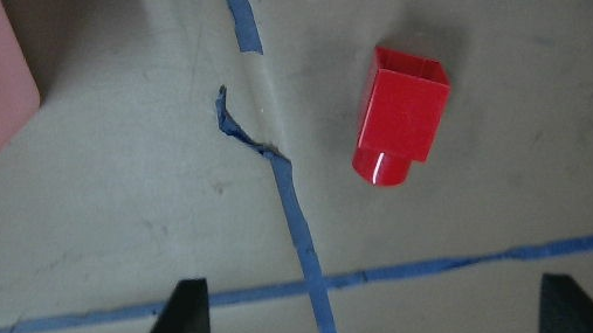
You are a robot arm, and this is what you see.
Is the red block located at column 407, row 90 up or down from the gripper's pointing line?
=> The gripper should go up.
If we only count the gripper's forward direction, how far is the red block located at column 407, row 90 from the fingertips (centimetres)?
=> 6.8 centimetres more.
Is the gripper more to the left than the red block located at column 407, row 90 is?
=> Yes
